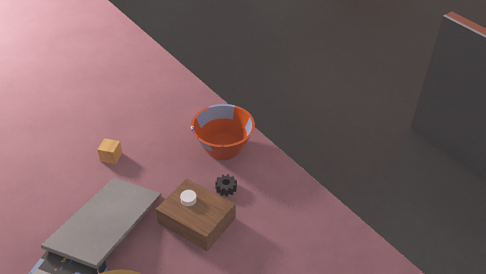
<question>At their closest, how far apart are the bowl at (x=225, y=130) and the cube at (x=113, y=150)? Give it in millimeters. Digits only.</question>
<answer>98</answer>
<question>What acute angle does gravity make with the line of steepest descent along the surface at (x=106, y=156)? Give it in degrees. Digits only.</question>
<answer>0</answer>
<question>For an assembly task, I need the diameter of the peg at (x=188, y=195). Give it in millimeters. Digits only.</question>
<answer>19</answer>
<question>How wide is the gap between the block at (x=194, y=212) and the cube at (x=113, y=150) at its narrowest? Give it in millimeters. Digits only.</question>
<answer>110</answer>
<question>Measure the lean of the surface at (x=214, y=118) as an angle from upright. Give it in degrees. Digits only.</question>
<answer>23</answer>
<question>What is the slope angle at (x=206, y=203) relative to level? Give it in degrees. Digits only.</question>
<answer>0</answer>
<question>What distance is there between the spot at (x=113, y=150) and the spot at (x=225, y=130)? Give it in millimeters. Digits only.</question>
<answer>156</answer>
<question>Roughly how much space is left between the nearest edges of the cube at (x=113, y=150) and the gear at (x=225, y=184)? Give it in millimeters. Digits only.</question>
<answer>141</answer>
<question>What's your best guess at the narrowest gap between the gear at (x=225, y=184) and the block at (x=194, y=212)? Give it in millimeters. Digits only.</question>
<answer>19</answer>
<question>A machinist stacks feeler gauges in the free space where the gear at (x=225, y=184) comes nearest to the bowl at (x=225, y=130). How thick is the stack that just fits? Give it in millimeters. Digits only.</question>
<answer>29</answer>
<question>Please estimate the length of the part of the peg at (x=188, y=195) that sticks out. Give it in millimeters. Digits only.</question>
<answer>8</answer>
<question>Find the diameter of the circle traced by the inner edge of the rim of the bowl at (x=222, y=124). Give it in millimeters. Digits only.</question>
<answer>78</answer>
